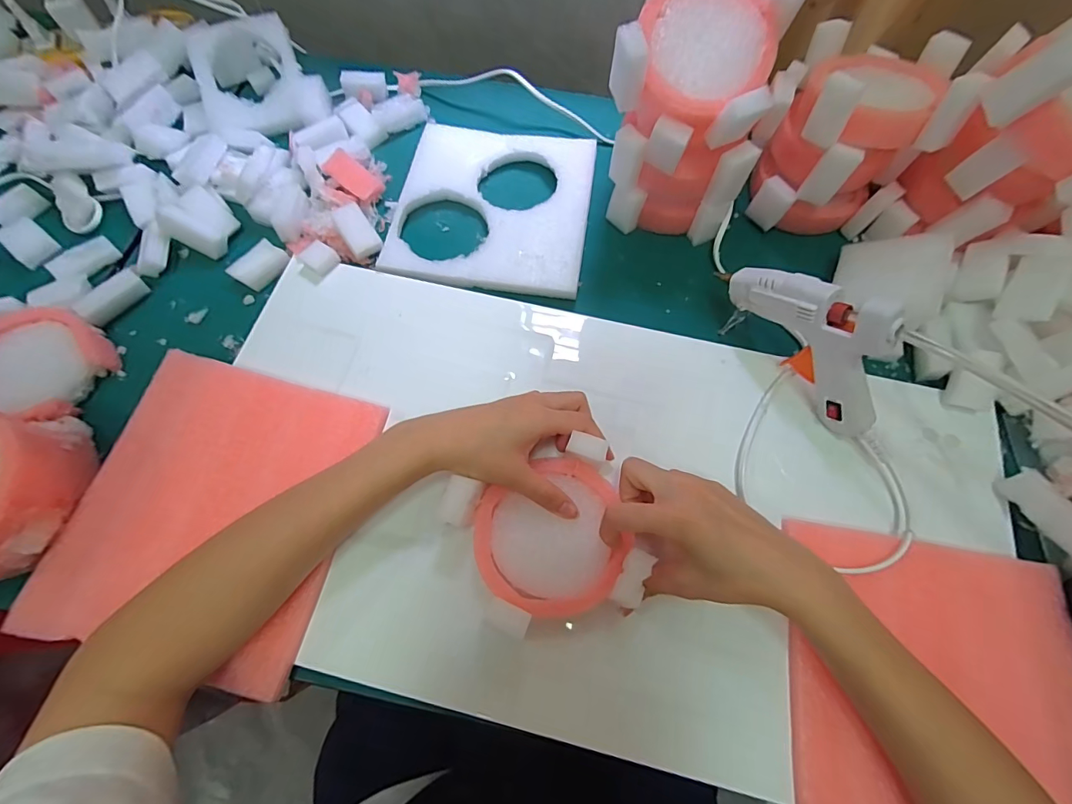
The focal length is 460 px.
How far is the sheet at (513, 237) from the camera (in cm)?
42.8
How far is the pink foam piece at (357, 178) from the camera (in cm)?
43.3
